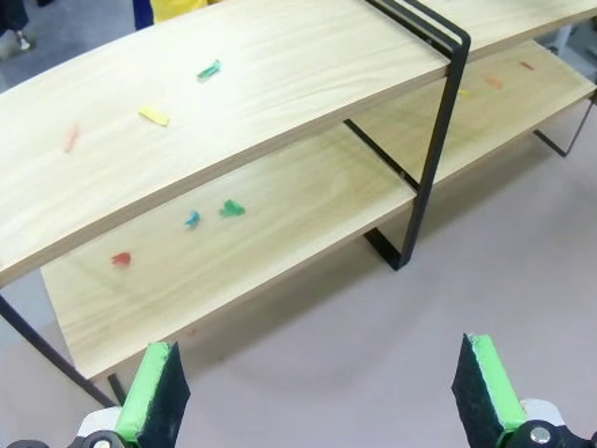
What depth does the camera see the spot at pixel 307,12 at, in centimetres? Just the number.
43.6
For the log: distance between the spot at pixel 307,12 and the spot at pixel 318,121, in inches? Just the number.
5.9
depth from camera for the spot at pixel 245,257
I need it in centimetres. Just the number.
49.3
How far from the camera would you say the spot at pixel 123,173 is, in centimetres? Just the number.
31.9
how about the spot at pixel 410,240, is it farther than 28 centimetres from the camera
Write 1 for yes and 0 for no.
1
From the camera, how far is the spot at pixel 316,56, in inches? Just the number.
15.5
